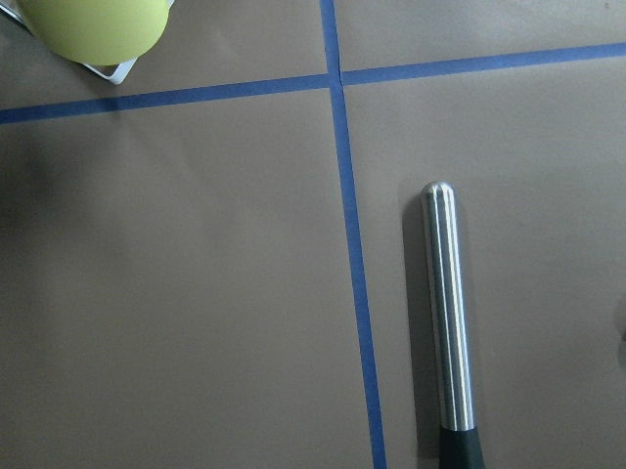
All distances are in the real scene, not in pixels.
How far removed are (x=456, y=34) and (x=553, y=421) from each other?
0.970ft

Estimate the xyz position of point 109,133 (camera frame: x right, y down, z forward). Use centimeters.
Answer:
(-14.4, -7.3, 32.0)

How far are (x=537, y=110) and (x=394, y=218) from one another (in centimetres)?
13.1

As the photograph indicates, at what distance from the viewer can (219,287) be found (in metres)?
0.327

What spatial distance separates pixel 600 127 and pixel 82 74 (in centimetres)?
37.4

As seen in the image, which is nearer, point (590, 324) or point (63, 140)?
point (63, 140)

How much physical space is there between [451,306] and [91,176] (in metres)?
0.269

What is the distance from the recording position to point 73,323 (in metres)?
0.323

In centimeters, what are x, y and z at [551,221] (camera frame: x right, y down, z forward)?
(17.5, -1.2, 33.5)

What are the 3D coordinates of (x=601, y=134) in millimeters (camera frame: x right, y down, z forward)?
(212, -76, 334)

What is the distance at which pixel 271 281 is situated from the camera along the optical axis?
32.8 centimetres

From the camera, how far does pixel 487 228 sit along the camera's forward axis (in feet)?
1.094

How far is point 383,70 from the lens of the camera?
1.070 feet

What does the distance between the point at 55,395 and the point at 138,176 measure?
16.8 centimetres

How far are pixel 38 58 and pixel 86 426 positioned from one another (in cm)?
26.3

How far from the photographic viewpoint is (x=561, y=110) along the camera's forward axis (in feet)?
1.091

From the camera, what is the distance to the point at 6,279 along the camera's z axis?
1.049 feet

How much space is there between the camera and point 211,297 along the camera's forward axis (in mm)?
327

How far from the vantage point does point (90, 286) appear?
32.3 centimetres
